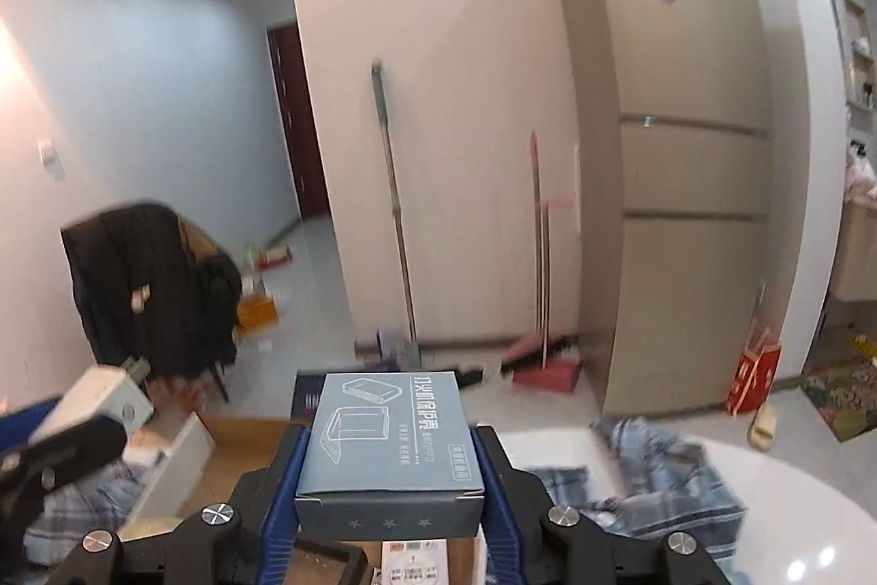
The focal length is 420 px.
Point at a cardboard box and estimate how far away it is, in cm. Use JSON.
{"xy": [392, 461], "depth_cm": 10.4}
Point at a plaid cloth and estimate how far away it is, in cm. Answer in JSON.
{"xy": [645, 455], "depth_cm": 26.0}
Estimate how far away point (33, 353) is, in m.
1.334
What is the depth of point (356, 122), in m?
1.379
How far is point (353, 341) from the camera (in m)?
1.982
